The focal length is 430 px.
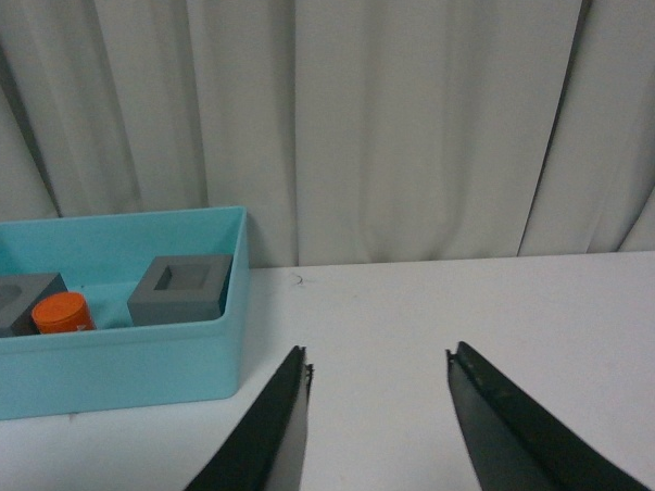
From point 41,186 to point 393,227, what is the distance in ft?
1.53

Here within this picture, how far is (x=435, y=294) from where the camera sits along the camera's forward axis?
563 millimetres

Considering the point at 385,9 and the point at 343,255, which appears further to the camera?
the point at 343,255

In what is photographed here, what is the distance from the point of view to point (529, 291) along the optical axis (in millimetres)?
565

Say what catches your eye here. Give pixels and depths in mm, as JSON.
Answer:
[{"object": "blue box", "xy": [120, 365], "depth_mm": 372}]

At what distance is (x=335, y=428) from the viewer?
1.275 feet

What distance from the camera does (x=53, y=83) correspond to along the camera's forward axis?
0.46 meters

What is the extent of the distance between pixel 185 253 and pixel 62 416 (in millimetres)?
241

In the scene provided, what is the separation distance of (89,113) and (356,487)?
0.48 meters

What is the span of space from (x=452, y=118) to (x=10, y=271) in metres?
0.59

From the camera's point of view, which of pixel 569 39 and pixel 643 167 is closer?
pixel 569 39

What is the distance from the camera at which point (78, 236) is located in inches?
21.77

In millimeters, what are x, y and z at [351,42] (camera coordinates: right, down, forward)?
(25, -213, 458)

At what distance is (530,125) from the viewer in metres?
0.52

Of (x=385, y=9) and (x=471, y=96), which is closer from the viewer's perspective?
(x=385, y=9)

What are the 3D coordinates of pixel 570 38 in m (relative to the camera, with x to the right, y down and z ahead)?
(0.258, -0.219, 0.460)

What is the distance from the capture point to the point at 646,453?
1.194 ft

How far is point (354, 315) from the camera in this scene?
0.53m
